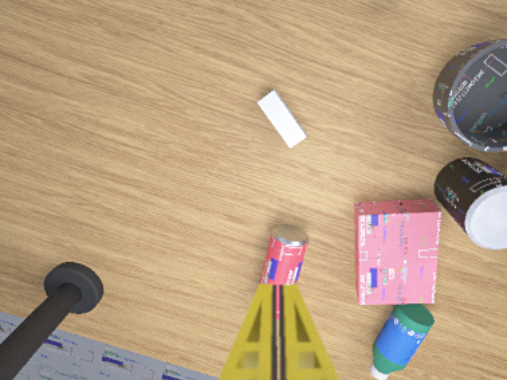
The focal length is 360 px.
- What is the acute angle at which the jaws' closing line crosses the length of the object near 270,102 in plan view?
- about 54 deg
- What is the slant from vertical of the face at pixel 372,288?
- about 90 deg
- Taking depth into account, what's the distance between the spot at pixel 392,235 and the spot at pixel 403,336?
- about 0.16 meters
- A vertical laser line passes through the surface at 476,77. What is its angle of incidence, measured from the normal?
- about 0 deg
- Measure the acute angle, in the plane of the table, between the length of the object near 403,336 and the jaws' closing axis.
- about 71 deg
